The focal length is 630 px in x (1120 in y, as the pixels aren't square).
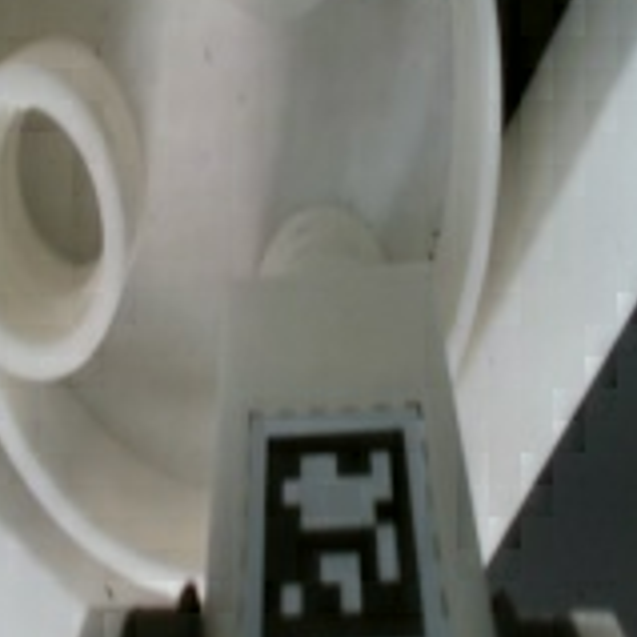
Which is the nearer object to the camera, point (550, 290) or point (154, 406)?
point (550, 290)

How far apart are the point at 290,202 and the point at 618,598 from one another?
107mm

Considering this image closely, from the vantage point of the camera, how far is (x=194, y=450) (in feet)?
0.478

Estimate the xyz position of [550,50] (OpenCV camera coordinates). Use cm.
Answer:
(4.9, -3.2, 13.5)

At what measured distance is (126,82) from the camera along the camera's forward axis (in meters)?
0.129

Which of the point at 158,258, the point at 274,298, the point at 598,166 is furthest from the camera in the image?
the point at 158,258

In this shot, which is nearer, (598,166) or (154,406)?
(598,166)

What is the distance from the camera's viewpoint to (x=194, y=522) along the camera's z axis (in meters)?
0.142

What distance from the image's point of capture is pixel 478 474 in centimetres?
12.6

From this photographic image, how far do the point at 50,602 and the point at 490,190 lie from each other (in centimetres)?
9.8

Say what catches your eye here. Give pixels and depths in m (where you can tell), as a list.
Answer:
- seat (210,158): 0.133 m
- leg block (338,518)

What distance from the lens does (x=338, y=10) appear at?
128 millimetres

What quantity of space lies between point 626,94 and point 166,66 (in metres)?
0.087

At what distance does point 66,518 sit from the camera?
0.127 meters

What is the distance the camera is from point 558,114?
0.123 metres

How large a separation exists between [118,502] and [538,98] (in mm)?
101

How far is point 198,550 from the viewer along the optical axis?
0.450ft

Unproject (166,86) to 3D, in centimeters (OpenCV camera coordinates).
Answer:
(-3.1, -2.7, 13.0)
